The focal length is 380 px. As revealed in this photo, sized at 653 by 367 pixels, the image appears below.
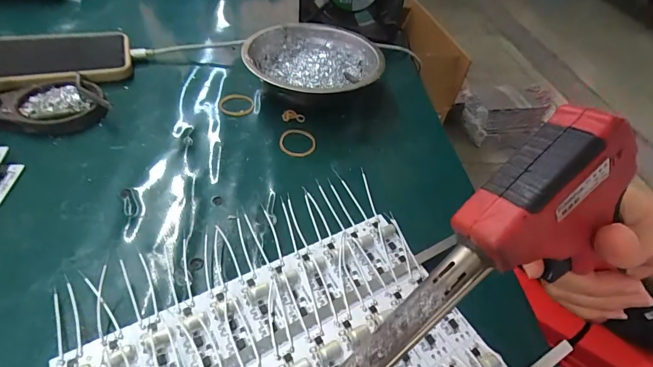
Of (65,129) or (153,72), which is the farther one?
(153,72)

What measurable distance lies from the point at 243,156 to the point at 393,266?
0.14m

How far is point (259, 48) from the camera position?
0.37 metres

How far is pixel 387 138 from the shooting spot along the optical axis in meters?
0.34

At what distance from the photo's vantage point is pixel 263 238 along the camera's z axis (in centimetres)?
24.6

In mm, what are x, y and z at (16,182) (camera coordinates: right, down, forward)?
(-215, -1, 263)

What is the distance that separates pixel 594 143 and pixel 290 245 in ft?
0.54

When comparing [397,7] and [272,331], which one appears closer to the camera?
[272,331]

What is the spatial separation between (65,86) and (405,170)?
304mm

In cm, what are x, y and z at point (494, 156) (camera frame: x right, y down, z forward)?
(66.0, -10.6, 149.4)

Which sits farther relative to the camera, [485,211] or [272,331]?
[272,331]

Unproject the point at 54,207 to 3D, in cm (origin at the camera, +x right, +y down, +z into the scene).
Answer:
(-18.1, 1.6, 25.3)

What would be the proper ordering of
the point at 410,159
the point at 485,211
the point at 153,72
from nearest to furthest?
1. the point at 485,211
2. the point at 410,159
3. the point at 153,72

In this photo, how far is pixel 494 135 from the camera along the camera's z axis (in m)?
1.47

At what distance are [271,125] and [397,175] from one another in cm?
11.7

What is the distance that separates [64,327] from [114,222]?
0.241 ft

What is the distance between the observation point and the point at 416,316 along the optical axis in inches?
6.34

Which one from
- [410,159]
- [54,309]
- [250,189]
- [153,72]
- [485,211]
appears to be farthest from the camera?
[153,72]

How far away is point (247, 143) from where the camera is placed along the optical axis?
314mm

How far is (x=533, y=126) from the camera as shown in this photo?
4.833 ft

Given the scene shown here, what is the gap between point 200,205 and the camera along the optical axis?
0.26m

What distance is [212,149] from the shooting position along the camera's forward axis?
303 millimetres

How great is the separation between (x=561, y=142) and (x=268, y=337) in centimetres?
16.8
